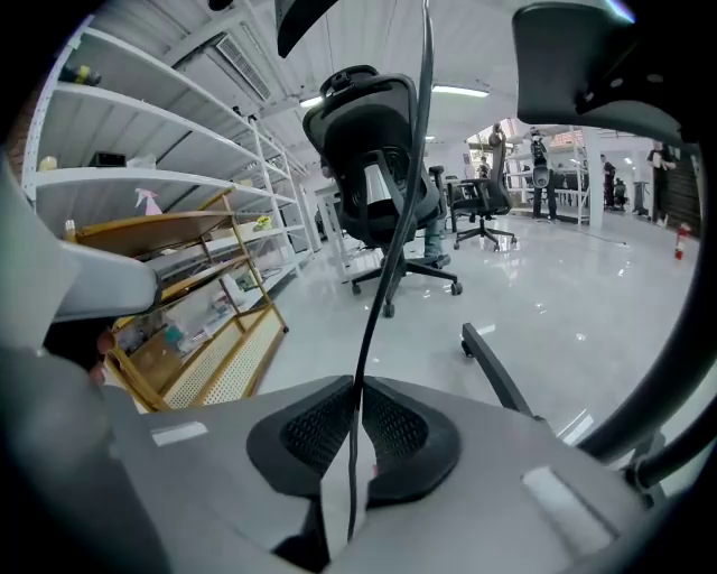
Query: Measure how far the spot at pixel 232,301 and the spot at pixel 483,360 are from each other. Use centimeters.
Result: 111.6 cm
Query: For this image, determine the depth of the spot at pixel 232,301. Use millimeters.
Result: 815 mm
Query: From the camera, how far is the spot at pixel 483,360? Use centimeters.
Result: 33.7 cm
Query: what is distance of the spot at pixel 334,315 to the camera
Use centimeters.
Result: 91.4 cm
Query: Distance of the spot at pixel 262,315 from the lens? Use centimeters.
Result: 69.6 cm
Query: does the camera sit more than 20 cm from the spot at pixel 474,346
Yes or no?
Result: yes
